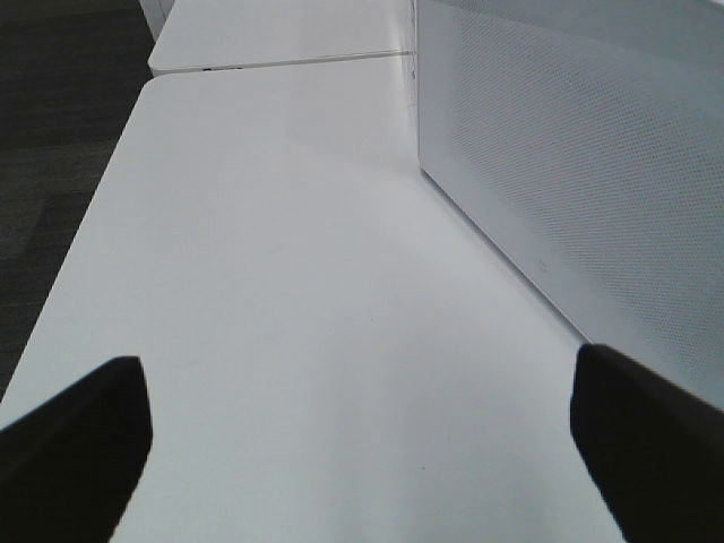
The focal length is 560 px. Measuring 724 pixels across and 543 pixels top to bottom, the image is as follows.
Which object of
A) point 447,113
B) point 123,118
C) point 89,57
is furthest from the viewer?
point 89,57

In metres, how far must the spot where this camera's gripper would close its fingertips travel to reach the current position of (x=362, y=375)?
0.291

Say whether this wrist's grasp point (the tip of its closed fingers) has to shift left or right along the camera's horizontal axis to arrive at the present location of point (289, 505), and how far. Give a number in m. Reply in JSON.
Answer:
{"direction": "left", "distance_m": 0.044}

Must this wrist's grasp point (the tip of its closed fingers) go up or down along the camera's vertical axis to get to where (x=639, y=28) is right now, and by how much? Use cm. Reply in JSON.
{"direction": "up", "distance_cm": 13.2}

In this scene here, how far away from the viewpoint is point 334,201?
53.2 cm

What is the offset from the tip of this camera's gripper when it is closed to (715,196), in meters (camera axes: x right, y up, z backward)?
(0.162, 0.055, -0.135)

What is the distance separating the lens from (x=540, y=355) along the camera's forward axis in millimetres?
403

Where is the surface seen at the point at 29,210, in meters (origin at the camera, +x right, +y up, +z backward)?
(-0.959, 0.105, -1.640)

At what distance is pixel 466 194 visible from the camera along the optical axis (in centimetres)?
48.0

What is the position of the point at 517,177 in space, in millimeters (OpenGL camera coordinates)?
(112, 50, -397)

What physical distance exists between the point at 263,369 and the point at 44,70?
7.377ft

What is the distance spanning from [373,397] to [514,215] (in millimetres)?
171

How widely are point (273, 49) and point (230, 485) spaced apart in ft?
1.835

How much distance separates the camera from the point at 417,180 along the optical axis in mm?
542

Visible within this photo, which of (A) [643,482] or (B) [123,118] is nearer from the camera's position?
(A) [643,482]

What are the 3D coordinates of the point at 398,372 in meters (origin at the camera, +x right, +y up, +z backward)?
(0.028, -0.091, -0.404)

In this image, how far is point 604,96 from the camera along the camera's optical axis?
29.5cm

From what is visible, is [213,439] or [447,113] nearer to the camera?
[213,439]

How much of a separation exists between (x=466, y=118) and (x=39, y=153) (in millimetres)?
1802

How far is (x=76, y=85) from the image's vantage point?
6.836ft

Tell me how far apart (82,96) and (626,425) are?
2.271 meters

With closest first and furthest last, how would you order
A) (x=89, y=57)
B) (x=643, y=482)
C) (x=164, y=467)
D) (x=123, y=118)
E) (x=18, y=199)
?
(x=643, y=482), (x=164, y=467), (x=18, y=199), (x=123, y=118), (x=89, y=57)

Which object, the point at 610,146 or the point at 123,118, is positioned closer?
the point at 610,146

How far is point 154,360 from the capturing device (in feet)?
1.414

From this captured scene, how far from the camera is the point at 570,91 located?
316 mm

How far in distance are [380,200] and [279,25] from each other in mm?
386

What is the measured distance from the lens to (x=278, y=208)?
53.2cm
